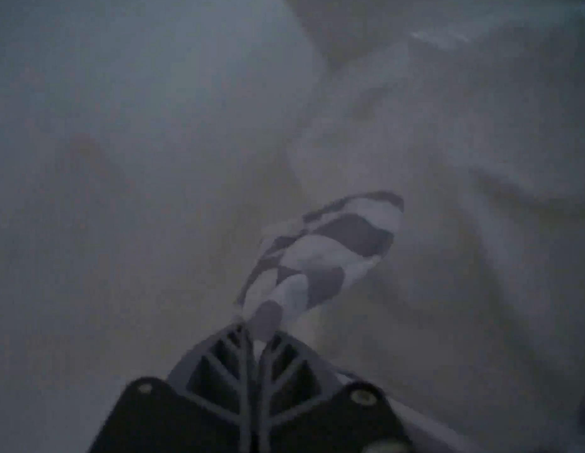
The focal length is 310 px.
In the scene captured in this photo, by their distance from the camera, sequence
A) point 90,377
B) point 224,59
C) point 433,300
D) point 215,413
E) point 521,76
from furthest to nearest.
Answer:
point 224,59 → point 90,377 → point 521,76 → point 433,300 → point 215,413

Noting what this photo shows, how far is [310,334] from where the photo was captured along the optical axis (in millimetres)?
308

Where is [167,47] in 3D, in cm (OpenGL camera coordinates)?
(-17.2, 25.5, -40.1)

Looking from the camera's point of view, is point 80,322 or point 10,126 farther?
point 80,322

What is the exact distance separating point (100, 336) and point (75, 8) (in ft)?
1.372

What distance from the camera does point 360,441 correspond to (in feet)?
0.191

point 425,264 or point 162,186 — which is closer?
point 425,264

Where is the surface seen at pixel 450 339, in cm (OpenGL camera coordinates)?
(12.3, -8.6, -23.2)

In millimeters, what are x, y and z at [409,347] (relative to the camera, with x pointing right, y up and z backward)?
(96, -97, -246)

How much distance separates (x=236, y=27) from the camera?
486 mm

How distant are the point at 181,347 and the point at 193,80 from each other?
0.398 metres

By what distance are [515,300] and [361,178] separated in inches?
9.17

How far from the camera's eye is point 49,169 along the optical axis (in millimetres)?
302

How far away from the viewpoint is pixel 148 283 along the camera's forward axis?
1.276 ft

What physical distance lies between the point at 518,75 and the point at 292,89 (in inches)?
14.87

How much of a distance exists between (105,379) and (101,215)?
0.704ft

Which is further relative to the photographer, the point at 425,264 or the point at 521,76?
the point at 521,76

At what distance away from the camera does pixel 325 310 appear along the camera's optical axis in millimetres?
317

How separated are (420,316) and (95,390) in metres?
0.391

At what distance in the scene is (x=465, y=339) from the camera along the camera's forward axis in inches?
8.85

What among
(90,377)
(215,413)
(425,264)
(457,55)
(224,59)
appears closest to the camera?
(215,413)

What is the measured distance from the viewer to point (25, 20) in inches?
10.51

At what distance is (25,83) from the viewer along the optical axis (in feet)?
0.911
